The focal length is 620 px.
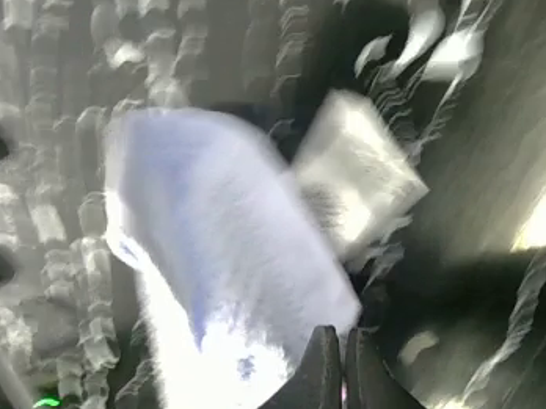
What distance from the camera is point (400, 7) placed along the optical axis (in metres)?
0.14

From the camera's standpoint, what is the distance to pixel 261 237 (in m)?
0.18

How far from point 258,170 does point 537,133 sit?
0.09m

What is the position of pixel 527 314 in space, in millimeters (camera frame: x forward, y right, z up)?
(130, 57, -24)

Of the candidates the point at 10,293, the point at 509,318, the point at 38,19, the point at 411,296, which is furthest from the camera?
the point at 10,293

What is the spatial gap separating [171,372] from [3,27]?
0.800 ft

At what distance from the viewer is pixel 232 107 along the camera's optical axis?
204 mm

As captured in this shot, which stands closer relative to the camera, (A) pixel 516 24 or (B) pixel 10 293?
(A) pixel 516 24

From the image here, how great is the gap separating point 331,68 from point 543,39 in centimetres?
6.1

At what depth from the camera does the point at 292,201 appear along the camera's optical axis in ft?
0.59

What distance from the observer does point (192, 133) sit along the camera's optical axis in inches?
7.93

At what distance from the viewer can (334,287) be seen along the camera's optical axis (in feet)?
0.56

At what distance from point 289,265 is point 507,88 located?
8.1cm

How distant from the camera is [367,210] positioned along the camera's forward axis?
16.5cm

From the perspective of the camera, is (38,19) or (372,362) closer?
(372,362)

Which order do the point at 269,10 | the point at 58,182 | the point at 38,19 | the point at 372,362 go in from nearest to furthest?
the point at 372,362 < the point at 269,10 < the point at 38,19 < the point at 58,182

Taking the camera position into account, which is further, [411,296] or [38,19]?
[38,19]

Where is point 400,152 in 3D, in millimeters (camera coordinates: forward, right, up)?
(152, 32, 13)

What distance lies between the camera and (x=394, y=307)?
6.40 inches

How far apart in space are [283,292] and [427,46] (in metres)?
0.08

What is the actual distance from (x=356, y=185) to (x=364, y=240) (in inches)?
0.60

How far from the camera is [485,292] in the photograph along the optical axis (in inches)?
5.44

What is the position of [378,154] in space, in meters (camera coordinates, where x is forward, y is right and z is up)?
(0.158, 0.027, 0.013)
